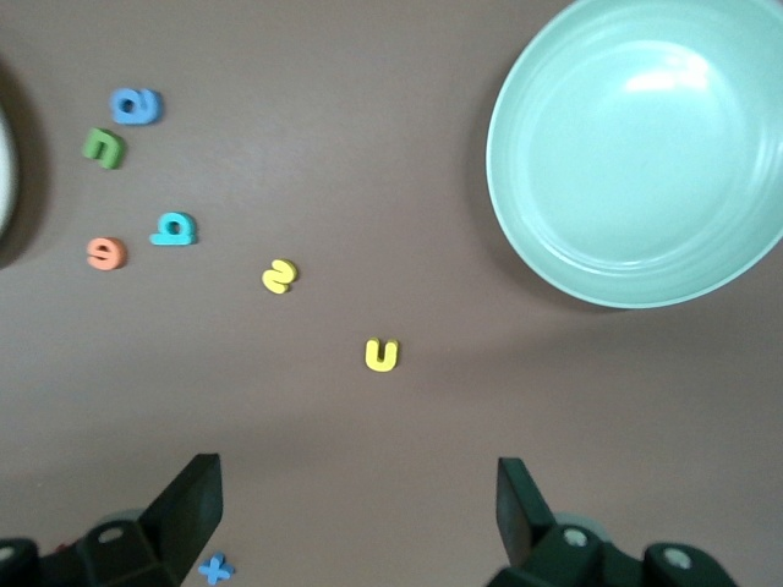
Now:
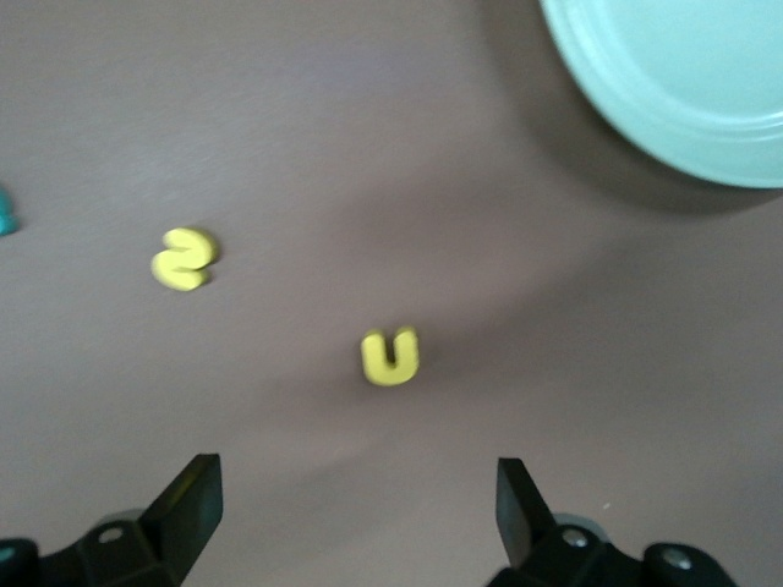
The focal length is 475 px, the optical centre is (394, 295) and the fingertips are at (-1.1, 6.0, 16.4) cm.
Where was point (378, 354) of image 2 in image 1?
[374, 351]
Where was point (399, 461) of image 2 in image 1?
[374, 418]
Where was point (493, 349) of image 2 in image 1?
[442, 363]
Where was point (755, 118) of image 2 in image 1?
[612, 262]
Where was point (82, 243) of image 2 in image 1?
[227, 256]
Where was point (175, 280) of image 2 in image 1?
[272, 286]
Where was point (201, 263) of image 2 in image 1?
[288, 280]
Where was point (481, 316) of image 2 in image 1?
[438, 343]
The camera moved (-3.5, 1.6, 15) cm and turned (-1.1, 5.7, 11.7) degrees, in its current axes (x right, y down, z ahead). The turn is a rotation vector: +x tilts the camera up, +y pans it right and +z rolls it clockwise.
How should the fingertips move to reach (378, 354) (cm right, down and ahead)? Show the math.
Same point in image 1: (374, 351)
Lens distortion: small
Corrected for the turn = (374, 351) rotated by (1.1, -5.7, -11.7) degrees = (338, 350)
Shift in x = 338 - 378 = -40 px
Pixels from centre = 338 - 394 = -56 px
Depth = (focal length * move right - pixels from centre * move ahead) / shift = (475 * (-3.5) - (-56) * 15) / (-40) = (-1662.5 - (-840)) / (-40) = -822.5 / (-40) = 20.6 cm
Right of the camera = (x - centre x) * depth / focal length = (378 - 394) * 20.6 / 475 = -0.7 cm
Down from the camera = (y - centre y) * depth / focal length = (354 - 295) * 20.6 / 475 = 2.6 cm
Offset = (right, down, depth) - fingertips = (-0.7, 2.6, 20.6) - (-1.1, 6.0, 16.4) = (0.4, -3.4, 4.2) cm
Between the fingers? no
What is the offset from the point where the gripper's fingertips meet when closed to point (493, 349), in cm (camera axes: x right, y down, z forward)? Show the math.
Same point in image 1: (442, 363)
Lens distortion: small
Corrected for the turn = (442, 363) rotated by (1.1, -5.7, -11.7) degrees = (407, 347)
Shift in x = 407 - 493 = -86 px
Pixels from centre = 407 - 394 = 13 px
Depth = (focal length * move right - pixels from centre * move ahead) / shift = (475 * (-3.5) - 13 * 15) / (-86) = (-1662.5 - 195) / (-86) = -1857.5 / (-86) = 21.6 cm
Right of the camera = (x - centre x) * depth / focal length = (493 - 394) * 21.6 / 475 = 4.5 cm
Down from the camera = (y - centre y) * depth / focal length = (349 - 295) * 21.6 / 475 = 2.5 cm
Offset = (right, down, depth) - fingertips = (4.5, 2.5, 21.6) - (-1.1, 6.0, 16.4) = (5.6, -3.5, 5.2) cm
Between the fingers? no
